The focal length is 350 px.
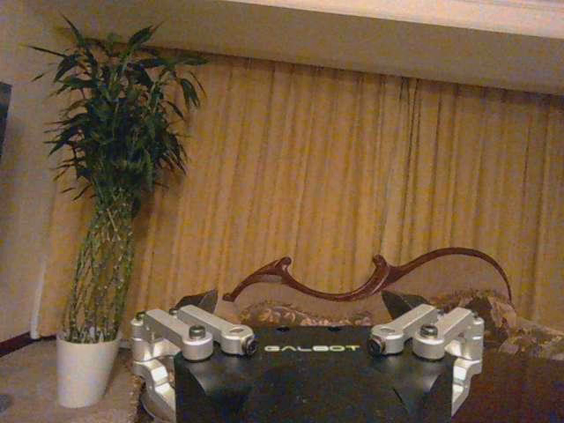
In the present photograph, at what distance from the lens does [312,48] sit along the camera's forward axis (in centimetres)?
236.9

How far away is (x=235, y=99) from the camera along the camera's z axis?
8.738ft

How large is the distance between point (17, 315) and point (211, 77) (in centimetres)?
221.0

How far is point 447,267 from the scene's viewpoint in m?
2.04

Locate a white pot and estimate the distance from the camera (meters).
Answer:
(86, 374), 1.818 meters

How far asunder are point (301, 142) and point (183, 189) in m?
0.96

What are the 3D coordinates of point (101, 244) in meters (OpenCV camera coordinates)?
(-1.023, 0.166, 1.937)

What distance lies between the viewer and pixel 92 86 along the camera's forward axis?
1.83 metres

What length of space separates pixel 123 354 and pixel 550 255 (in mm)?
3216

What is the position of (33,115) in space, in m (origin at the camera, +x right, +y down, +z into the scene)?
(-1.696, -0.670, 2.322)

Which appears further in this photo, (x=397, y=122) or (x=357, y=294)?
(x=397, y=122)

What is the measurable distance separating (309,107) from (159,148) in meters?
1.21

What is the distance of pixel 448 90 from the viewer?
8.825ft

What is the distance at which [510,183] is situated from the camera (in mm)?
2641

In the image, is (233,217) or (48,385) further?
(233,217)

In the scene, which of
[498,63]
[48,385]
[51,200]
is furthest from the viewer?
[51,200]

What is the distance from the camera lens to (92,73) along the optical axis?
191.2 cm

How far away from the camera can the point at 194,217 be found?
8.588 ft
